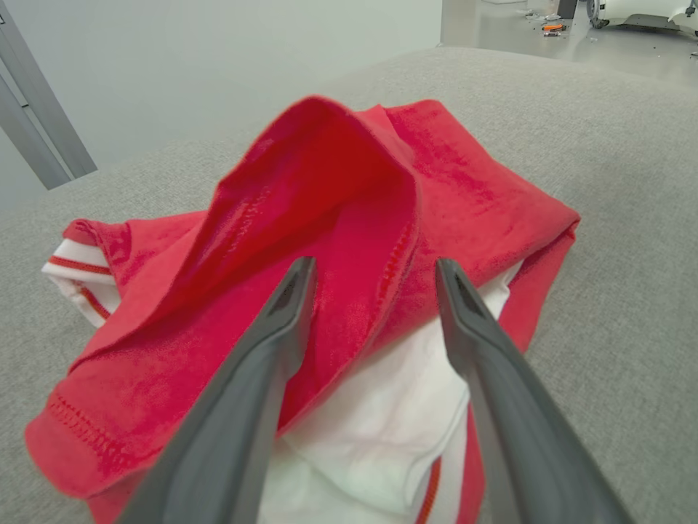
Is the point at (686, 22) nearer than 100 centimetres to the camera or not?

no

Is the point at (1, 432) nearer than 26 centimetres to the camera or not?

yes

Is the point at (454, 215) nearer than 9 centimetres to the camera or not?

no

Is the point at (680, 336) nearer than 8 centimetres to the camera or not?

no

